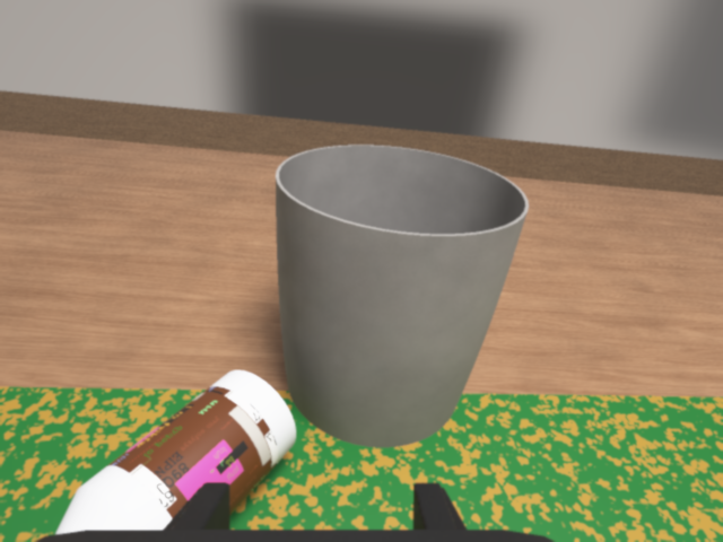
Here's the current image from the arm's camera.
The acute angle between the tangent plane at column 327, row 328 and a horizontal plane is 88°.
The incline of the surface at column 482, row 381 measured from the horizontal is 0°.
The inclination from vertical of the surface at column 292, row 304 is 3°.
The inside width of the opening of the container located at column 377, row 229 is 5.3 inches.
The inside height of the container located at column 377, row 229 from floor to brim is 5.7 inches.
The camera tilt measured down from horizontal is 30°.
